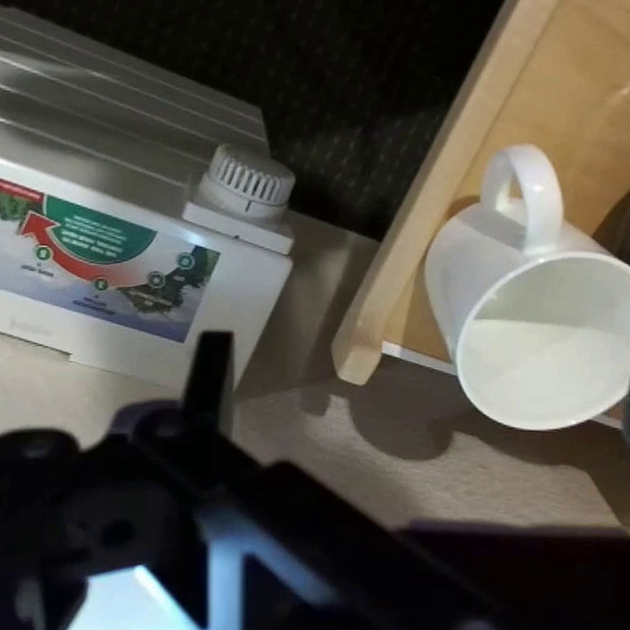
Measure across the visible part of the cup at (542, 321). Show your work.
Physical size: about 12.2 cm
Endpoints: (457, 214), (610, 406)
Size in pixels = sqrt((610 - 457)^2 + (406 - 214)^2) = 246 px
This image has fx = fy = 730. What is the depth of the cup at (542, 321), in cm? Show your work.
Depth = focal length * physical size / size in pixels = 730 * 12.2 / 246 = 36.2 cm
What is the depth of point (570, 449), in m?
0.72
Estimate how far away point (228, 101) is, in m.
0.89
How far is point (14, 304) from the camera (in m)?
0.51
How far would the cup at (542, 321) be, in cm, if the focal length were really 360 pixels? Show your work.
Depth = focal length * physical size / size in pixels = 360 * 12.2 / 246 = 17.9 cm
